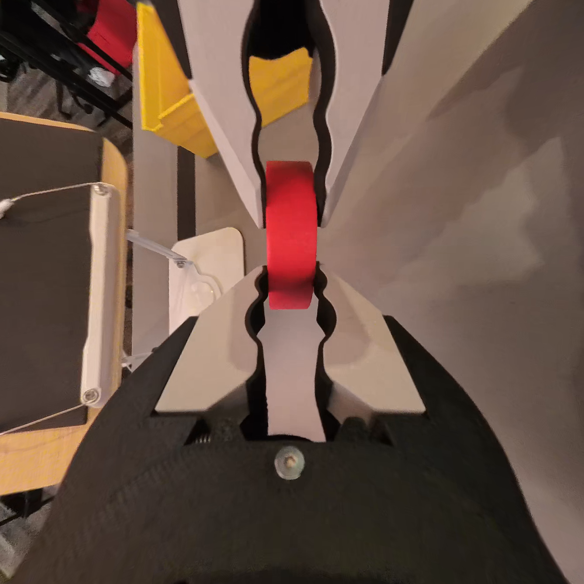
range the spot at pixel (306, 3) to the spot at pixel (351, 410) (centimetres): 13.9
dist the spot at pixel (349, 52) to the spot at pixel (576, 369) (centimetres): 28.5
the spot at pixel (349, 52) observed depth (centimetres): 8.9
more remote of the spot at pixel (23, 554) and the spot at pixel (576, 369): spot at pixel (23, 554)
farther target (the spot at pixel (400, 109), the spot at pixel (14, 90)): spot at pixel (14, 90)
